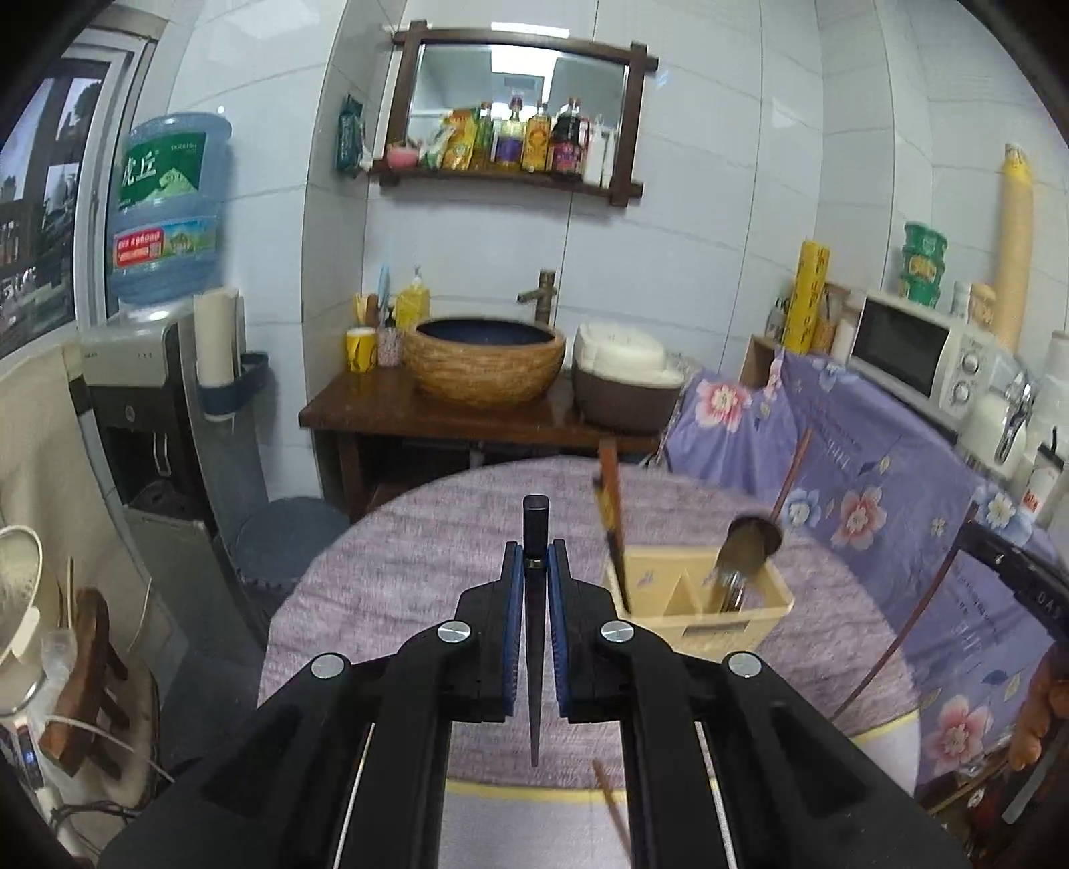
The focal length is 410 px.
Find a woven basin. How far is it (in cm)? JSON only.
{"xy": [484, 357], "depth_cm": 78.7}
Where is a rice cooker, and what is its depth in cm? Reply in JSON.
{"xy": [625, 381], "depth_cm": 76.9}
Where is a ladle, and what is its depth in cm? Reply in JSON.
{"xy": [755, 535], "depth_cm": 27.6}
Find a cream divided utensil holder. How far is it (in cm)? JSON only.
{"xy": [695, 601], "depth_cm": 29.7}
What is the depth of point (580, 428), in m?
0.847
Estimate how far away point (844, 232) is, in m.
0.918
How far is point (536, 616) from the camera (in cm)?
13.0
